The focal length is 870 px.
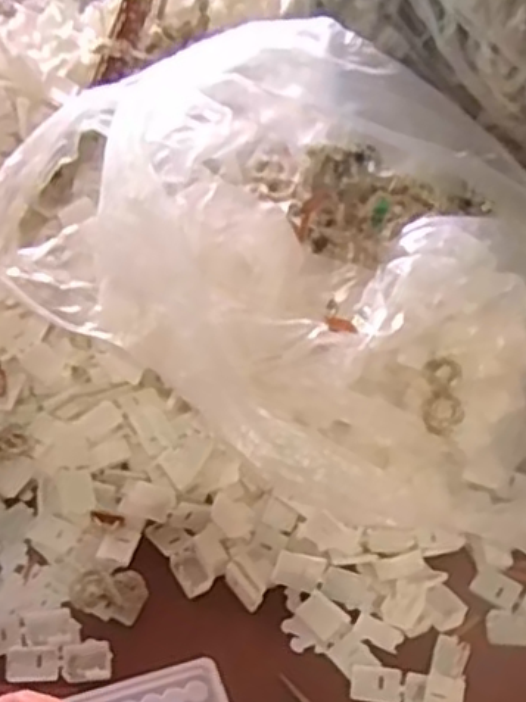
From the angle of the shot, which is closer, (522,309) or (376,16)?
(522,309)

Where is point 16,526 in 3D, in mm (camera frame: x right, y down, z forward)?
(-150, 107, 508)

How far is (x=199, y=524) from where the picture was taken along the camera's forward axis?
52.0 cm

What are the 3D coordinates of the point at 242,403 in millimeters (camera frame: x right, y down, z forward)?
(-12, 31, 469)

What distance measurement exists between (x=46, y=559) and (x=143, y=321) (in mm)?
153

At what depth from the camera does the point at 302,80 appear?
0.619 meters

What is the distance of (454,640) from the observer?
0.480 meters

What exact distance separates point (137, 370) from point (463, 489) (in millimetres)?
218

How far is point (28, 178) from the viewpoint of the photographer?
58.3 cm

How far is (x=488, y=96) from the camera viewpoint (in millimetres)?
602

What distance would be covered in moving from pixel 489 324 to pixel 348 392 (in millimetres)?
103

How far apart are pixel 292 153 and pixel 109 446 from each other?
27.8 cm

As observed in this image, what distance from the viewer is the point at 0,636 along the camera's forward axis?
1.507ft

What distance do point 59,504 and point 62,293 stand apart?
0.430 ft

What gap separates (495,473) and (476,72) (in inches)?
10.10

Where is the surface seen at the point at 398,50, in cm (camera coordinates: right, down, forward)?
(9.4, -20.7, 66.1)

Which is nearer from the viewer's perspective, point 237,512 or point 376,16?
point 237,512

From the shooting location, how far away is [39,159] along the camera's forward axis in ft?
1.936

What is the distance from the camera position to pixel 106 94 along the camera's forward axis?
23.31 inches

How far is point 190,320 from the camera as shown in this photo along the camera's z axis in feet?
1.588
